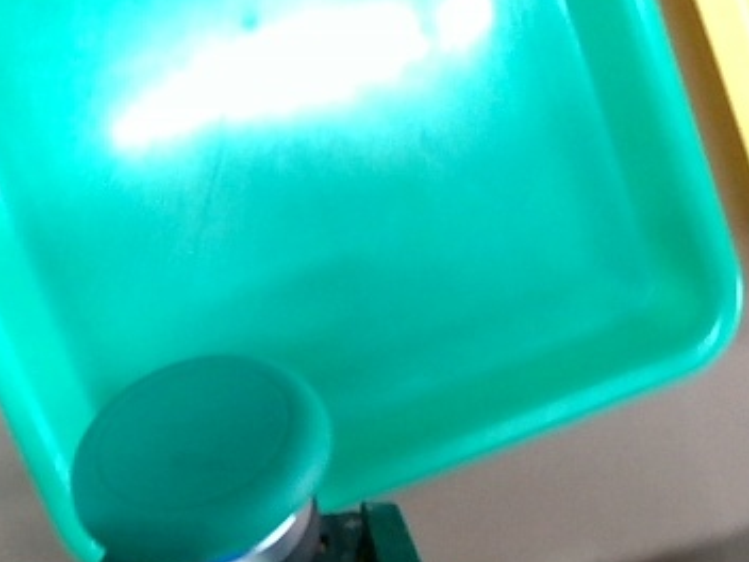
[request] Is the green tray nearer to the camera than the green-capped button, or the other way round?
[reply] the green-capped button
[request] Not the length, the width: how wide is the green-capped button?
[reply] around 39 mm
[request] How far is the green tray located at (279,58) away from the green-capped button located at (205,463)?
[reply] around 189 mm
